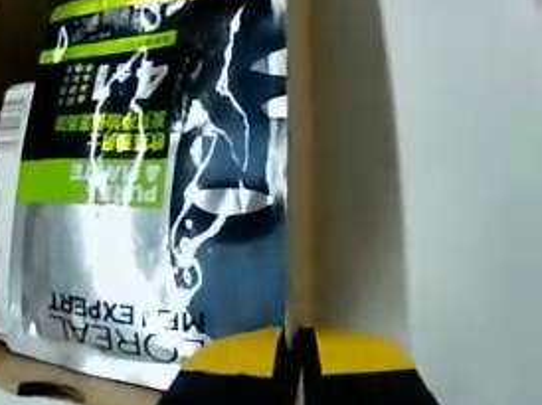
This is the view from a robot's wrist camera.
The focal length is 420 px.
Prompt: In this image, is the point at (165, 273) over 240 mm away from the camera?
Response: No

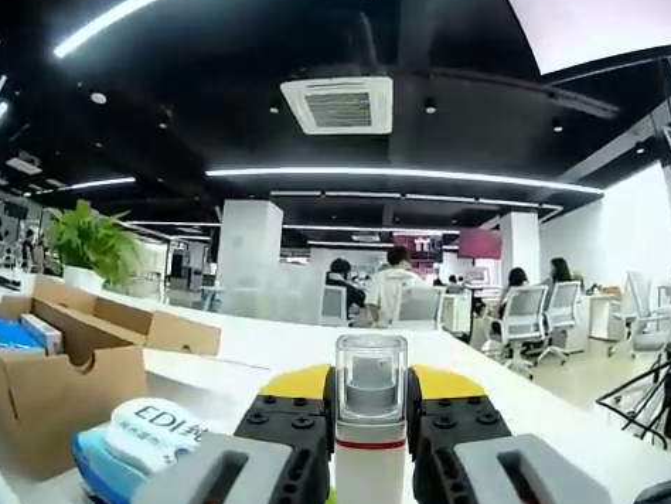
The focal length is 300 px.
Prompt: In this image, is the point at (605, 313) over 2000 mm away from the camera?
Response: Yes

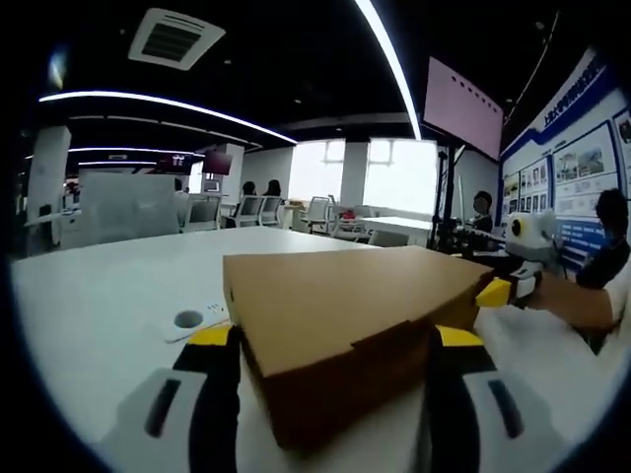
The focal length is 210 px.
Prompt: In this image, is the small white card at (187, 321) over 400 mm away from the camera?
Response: No

